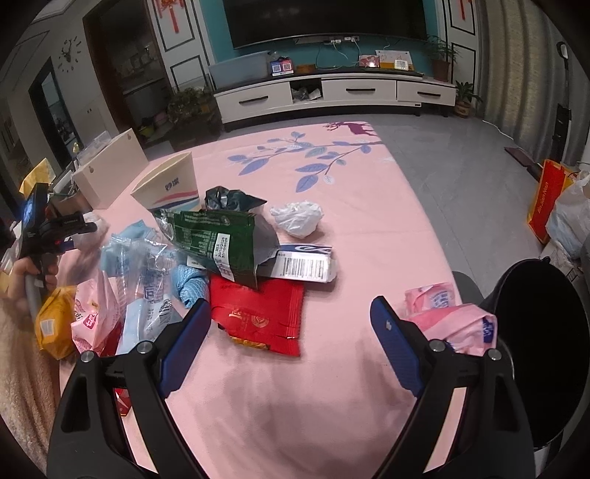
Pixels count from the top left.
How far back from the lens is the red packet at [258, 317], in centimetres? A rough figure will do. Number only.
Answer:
16
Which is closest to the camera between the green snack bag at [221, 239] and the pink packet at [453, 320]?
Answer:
pink packet
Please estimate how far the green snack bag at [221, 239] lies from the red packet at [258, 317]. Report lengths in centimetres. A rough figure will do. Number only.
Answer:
6
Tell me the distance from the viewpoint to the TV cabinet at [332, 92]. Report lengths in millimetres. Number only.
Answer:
1477
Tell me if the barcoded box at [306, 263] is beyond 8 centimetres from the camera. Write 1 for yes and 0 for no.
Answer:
1
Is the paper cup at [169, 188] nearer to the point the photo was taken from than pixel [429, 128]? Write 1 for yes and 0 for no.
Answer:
1
